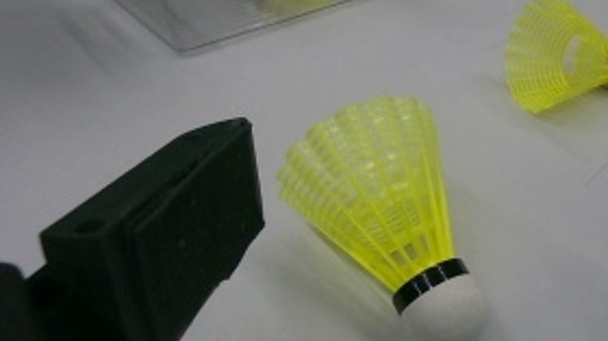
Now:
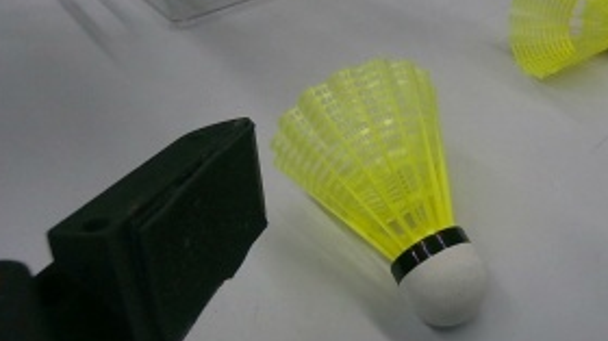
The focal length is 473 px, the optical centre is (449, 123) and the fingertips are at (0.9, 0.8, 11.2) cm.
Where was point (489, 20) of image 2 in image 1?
[486, 56]
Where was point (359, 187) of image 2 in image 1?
[362, 218]
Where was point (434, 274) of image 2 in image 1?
[435, 305]
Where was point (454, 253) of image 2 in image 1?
[455, 284]
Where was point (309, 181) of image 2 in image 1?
[314, 212]
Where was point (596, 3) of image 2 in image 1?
[588, 42]
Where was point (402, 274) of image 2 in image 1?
[404, 305]
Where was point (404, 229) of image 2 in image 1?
[406, 260]
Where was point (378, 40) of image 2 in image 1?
[378, 73]
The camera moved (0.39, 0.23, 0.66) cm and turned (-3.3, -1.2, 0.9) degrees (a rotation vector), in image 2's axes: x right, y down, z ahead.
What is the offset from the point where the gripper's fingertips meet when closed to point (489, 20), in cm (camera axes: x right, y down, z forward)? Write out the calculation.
Match in image 1: (486, 56)
Lens distortion: small
Corrected for the turn = (486, 56) rotated by (3.3, 1.2, -0.9) degrees = (495, 27)
Shift in y = 27 − 20 = 7 px, too small to triangulate
Depth by eye ≈ 31.0 cm
Right of the camera = (x − centre x) × depth ÷ focal length = (489 − 449) × 31.0 ÷ 473 = 2.6 cm
Down from the camera = (y − centre y) × depth ÷ focal length = (20 − 123) × 31.0 ÷ 473 = -6.8 cm
Offset = (right, down, depth) − fingertips = (2.6, -6.8, 31.0) − (0.9, 0.8, 11.2) = (1.7, -7.6, 19.8) cm
Would closing now pinch that exact spot? no
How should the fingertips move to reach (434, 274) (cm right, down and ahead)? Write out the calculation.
Match in image 1: (435, 305)
Lens distortion: small
Corrected for the turn = (435, 305) rotated by (3.3, 1.2, -0.9) degrees = (448, 274)
Shift in x = 448 − 434 = 14 px
Pixels from centre = 448 − 449 = -1 px
Depth = (focal length × move right − pixels from centre × move ahead) ÷ shift = (473 × 0.39 − (-1) × 0.66) ÷ 14 = (184.47 − (-0.66)) ÷ 14 = 185.13 ÷ 14 = 13.2 cm
Right of the camera = (x − centre x) × depth ÷ focal length = (434 − 449) × 13.2 ÷ 473 = -0.4 cm
Down from the camera = (y − centre y) × depth ÷ focal length = (274 − 123) × 13.2 ÷ 473 = 4.2 cm
Offset = (right, down, depth) − fingertips = (-0.4, 4.2, 13.2) − (0.9, 0.8, 11.2) = (-1.3, 3.4, 2.0) cm
Would closing now pinch that exact spot? no
